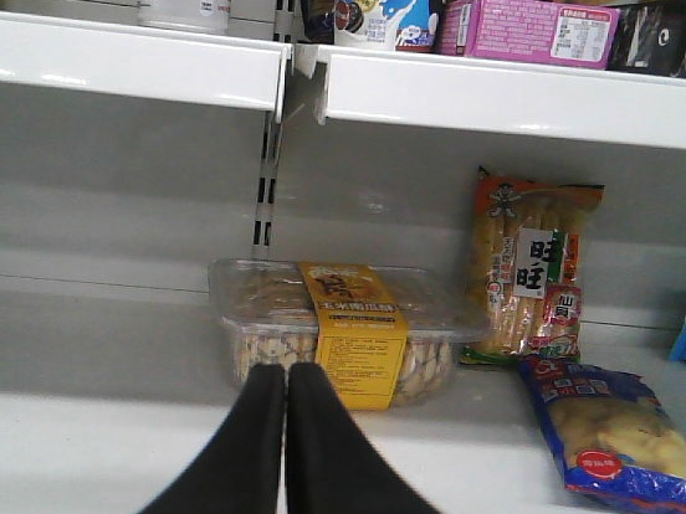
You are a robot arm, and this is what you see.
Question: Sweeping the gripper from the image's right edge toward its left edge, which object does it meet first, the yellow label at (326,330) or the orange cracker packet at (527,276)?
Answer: The orange cracker packet

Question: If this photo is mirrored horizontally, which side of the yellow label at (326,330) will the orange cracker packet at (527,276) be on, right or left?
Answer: Left

